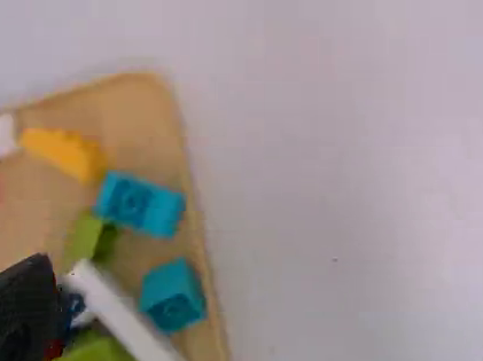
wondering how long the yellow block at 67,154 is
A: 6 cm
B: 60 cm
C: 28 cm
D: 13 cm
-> A
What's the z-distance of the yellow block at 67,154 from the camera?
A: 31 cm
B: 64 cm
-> A
